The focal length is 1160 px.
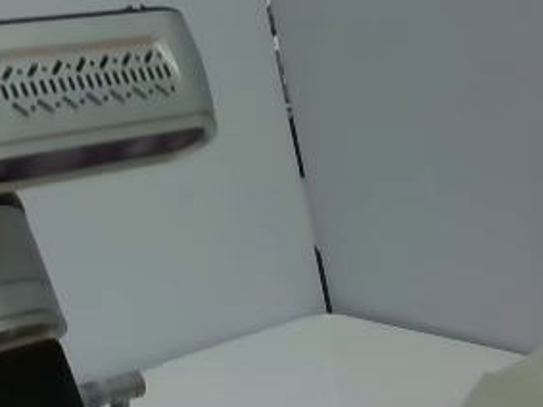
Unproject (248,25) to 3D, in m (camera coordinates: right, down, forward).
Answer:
(-0.019, -0.147, 0.957)

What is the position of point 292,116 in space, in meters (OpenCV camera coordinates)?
(0.018, -0.073, 0.977)

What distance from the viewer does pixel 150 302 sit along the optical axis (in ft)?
3.065

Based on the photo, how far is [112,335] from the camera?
922 mm

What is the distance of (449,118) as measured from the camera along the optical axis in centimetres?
79.2

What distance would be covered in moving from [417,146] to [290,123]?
17.1 cm

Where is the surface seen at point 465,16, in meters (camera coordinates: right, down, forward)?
(0.123, -0.120, 0.751)

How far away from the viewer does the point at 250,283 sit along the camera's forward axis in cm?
97.2

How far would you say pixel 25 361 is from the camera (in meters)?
0.376

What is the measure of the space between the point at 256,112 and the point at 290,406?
28.5cm

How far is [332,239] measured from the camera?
969mm

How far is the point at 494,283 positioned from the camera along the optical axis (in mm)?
795

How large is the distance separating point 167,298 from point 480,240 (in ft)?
0.889

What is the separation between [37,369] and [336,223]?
59.6cm

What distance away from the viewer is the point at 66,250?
901 mm

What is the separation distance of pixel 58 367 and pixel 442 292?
0.507 m

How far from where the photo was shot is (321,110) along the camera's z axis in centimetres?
93.2
